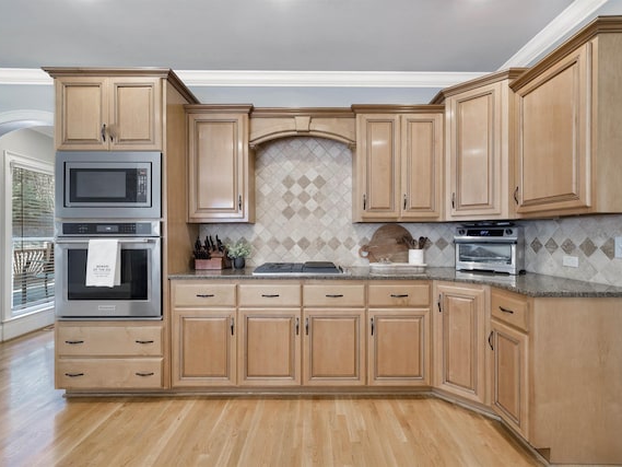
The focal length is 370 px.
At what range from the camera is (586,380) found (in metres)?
1.94

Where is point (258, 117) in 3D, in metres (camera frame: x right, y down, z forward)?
(-0.45, -1.00, 3.20)

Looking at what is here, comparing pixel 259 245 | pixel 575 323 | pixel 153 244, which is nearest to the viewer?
pixel 575 323

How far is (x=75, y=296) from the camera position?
2740 millimetres

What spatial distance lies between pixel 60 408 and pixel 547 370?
314cm

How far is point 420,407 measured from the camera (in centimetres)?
262

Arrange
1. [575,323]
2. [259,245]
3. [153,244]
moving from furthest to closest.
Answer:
[259,245]
[153,244]
[575,323]

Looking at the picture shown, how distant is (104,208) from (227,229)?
41.5 inches

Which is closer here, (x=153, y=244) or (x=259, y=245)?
(x=153, y=244)

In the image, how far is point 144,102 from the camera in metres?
2.75

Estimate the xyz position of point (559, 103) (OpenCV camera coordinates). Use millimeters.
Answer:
(1428, -749, 2113)

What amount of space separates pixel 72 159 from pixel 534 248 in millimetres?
3548

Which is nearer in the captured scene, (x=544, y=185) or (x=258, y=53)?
(x=544, y=185)

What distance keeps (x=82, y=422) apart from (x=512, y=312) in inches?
111

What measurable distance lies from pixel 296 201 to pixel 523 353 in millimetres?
2176

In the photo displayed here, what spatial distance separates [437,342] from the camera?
2.72 m

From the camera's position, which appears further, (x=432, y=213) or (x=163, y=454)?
(x=432, y=213)

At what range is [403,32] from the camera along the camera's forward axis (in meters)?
2.77

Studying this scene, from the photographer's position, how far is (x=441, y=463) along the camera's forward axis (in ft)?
6.56

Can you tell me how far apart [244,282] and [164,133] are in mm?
1248

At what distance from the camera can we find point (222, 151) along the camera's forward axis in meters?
3.13

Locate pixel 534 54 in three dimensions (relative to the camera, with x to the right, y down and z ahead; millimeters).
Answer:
(1803, -1450, 2970)

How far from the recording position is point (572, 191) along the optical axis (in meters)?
2.02
